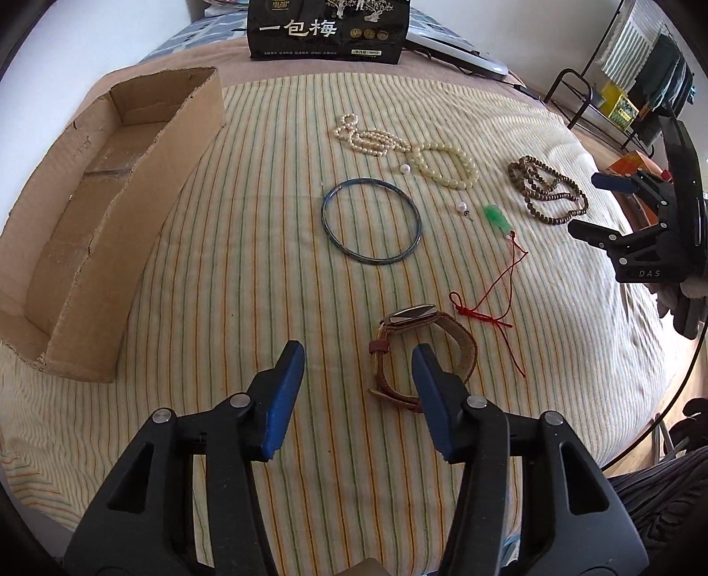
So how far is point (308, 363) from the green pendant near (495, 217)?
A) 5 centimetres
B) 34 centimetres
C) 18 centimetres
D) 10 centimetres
C) 18 centimetres
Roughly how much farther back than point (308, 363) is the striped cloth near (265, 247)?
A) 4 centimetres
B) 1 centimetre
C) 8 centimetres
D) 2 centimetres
D) 2 centimetres
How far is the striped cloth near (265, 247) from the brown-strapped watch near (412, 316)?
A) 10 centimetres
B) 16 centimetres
A) 10 centimetres
